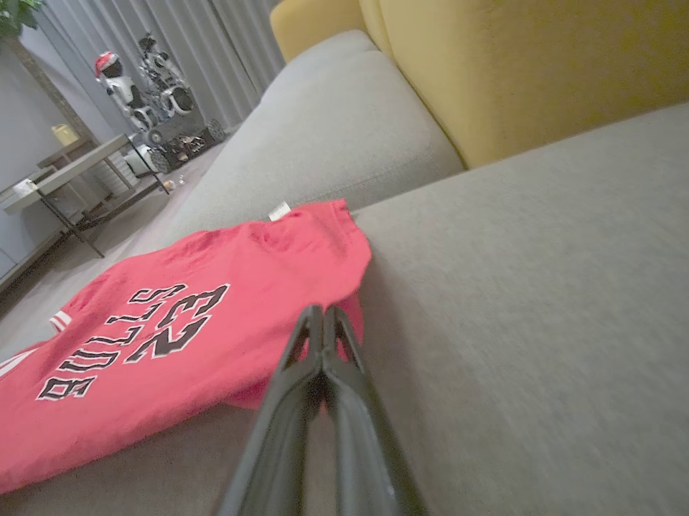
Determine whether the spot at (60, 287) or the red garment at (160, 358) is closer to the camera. the red garment at (160, 358)
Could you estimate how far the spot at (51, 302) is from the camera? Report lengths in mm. approximately 1671 mm
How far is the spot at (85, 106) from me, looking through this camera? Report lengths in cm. approximately 317.6 cm
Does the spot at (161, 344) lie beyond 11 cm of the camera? yep
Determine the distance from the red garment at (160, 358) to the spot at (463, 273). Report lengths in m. approximately 0.191 m
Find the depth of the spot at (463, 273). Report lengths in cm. approximately 22.8 cm
